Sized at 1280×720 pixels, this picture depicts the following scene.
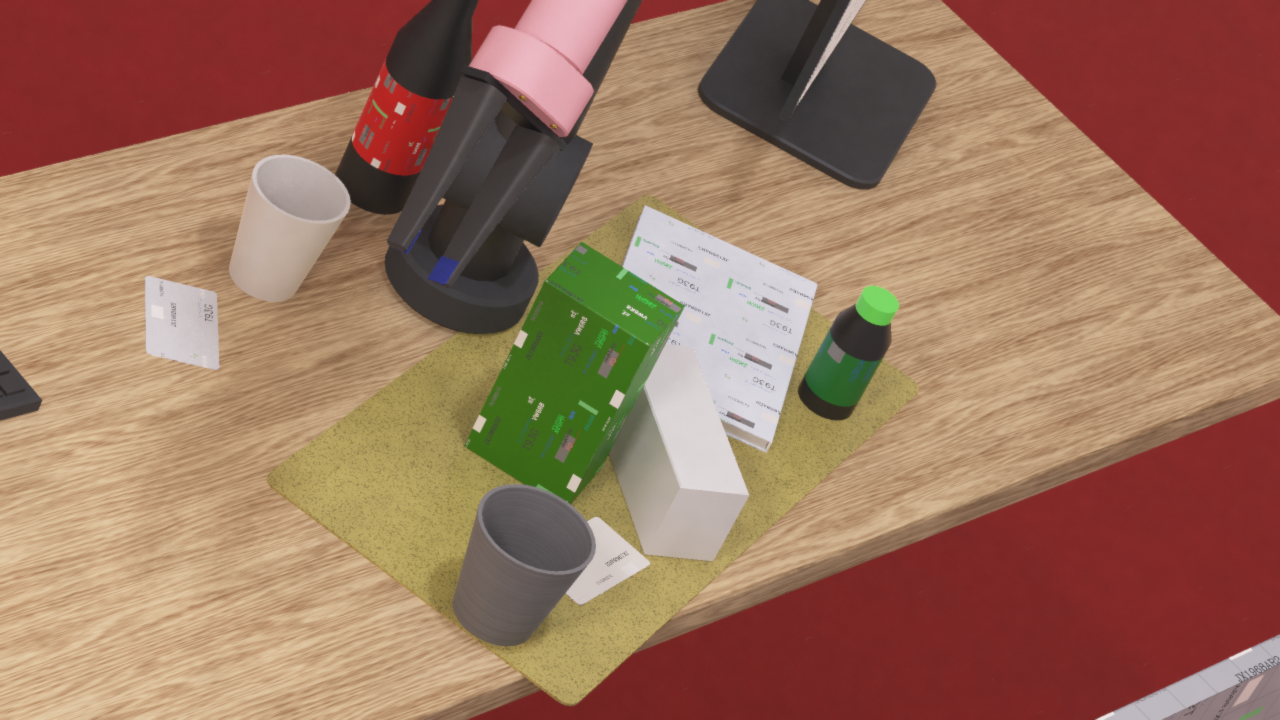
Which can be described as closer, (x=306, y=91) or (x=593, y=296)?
(x=593, y=296)

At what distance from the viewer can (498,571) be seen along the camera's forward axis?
2878mm

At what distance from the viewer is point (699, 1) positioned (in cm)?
498.2

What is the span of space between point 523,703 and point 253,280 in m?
0.950

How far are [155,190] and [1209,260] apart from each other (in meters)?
0.973

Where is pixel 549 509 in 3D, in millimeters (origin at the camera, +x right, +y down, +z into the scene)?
(-62, 102, 2936)

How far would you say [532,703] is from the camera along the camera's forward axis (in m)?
3.962

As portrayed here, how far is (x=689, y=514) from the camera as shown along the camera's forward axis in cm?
304.1

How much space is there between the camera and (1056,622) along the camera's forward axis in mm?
4358

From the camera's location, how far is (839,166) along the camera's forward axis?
11.545 feet

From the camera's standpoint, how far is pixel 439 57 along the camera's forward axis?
315.9 centimetres

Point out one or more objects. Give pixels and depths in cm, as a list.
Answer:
- box (574, 374): 300.4 cm

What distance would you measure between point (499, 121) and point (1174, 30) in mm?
2396

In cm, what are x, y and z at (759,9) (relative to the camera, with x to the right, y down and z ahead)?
(10.2, -29.9, 365.3)

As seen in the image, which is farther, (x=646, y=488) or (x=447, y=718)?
(x=646, y=488)

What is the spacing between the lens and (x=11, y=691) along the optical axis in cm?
271.9

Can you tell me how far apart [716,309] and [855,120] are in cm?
34.8

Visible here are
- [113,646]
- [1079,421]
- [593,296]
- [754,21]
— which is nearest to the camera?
[113,646]
